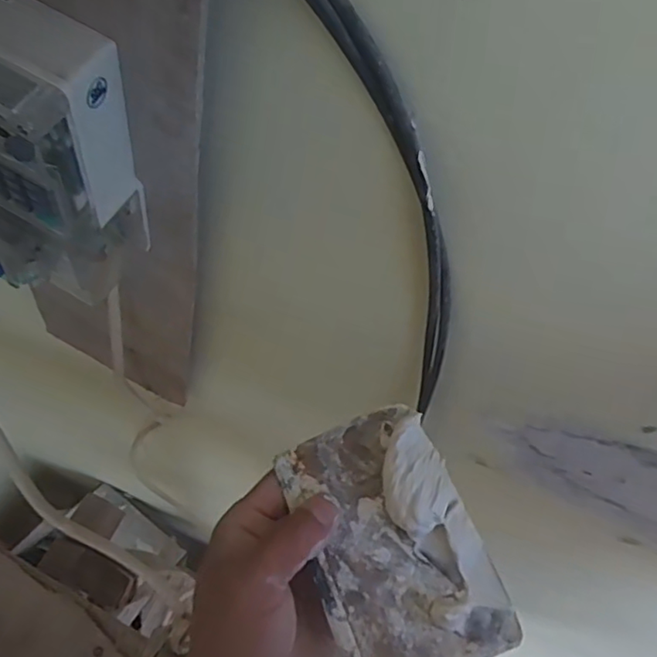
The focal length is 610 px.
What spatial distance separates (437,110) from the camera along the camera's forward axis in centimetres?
32.1

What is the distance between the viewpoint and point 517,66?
317 millimetres

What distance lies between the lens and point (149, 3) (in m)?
0.247

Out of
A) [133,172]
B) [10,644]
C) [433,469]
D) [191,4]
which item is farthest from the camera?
[10,644]

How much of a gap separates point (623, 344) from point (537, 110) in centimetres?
15.4

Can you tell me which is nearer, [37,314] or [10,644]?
[10,644]

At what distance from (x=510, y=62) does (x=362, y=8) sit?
0.349 feet

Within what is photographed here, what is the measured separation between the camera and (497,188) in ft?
1.152

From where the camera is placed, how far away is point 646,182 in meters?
0.346

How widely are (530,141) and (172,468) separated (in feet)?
2.782

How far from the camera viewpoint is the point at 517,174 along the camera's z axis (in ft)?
1.147

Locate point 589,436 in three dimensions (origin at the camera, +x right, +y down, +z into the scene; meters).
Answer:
(0.185, 0.075, 0.457)

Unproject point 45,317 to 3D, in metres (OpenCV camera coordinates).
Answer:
(-0.343, -0.015, 0.721)

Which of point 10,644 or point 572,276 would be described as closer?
point 572,276

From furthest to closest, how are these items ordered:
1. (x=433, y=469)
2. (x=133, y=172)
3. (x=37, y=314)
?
(x=37, y=314), (x=133, y=172), (x=433, y=469)

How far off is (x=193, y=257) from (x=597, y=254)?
10.31 inches

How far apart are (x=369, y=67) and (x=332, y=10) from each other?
2.9cm

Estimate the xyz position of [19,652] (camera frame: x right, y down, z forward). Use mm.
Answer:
(-277, 288, 556)

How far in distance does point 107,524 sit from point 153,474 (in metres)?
0.314

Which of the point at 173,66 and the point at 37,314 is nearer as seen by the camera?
the point at 173,66

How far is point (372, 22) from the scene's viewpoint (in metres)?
0.250

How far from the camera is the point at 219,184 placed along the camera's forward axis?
0.382m

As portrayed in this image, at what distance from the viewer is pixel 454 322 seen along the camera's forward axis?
15.52 inches
